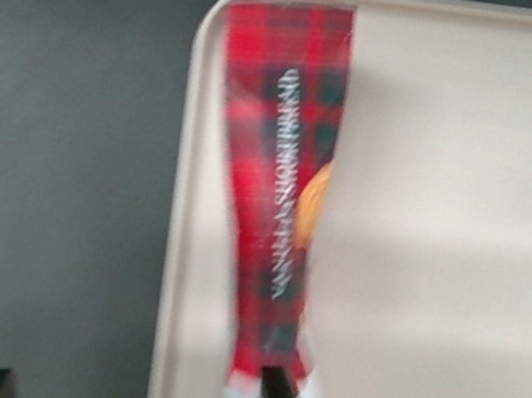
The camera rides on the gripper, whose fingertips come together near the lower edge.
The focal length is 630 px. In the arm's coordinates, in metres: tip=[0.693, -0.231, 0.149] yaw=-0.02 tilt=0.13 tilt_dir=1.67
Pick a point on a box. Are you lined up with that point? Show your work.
Box: at (286, 194)
Going straight down, the gripper lands at: (154, 284)
Error right in the image ≈ 0.046 m
Error up in the image ≈ 0.048 m
Image right, in the arm's axes = (cos(yaw), sin(yaw)) = (cos(-0.02), sin(-0.02)) = (1.000, -0.020)
Image up, in the arm's axes = (-sin(yaw), cos(yaw)) = (0.020, 1.000)
Move = error right × image right + error up × image up = 0.046 × (1.000, -0.020) + 0.048 × (0.020, 1.000) = (0.047, 0.047) m
Target = tip + move = (0.693, -0.231) + (0.047, 0.047) = (0.740, -0.184) m
Length of the move = √(0.047² + 0.047²) = 0.066 m
Lined up (within 0.02 m)? 0.066 ≥ 0.02, so no
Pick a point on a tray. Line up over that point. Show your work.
Tray: at (494, 273)
Going straight down, the gripper lands at: (154, 284)
Error right in the image ≈ 0.161 m
Error up in the image ≈ 0.003 m
Image right, in the arm's axes = (cos(yaw), sin(yaw)) = (cos(-0.02), sin(-0.02)) = (1.000, -0.020)
Image up, in the arm's axes = (-sin(yaw), cos(yaw)) = (0.020, 1.000)
Move = error right × image right + error up × image up = 0.161 × (1.000, -0.020) + 0.003 × (0.020, 1.000) = (0.161, 0.000) m
Target = tip + move = (0.693, -0.231) + (0.161, 0.000) = (0.854, -0.231) m
Length of the move = √(0.161² + 0.000²) = 0.161 m
Lined up before the move (within 0.02 m)? 0.161 ≥ 0.02, so no
